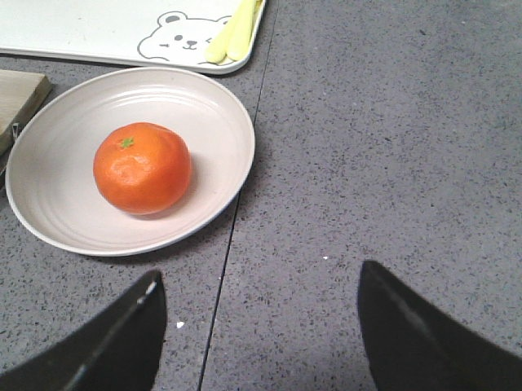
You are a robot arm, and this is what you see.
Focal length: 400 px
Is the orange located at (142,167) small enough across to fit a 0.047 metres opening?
no

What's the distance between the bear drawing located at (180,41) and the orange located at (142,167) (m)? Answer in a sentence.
The actual distance between the bear drawing located at (180,41) and the orange located at (142,167) is close to 0.227 metres.

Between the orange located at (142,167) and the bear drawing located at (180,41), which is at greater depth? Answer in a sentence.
In this photo, of the orange located at (142,167) and the bear drawing located at (180,41), the more distant one is the bear drawing.

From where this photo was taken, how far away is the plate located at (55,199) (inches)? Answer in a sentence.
Relative to the camera, the plate located at (55,199) sits at a depth of 13.0 inches.

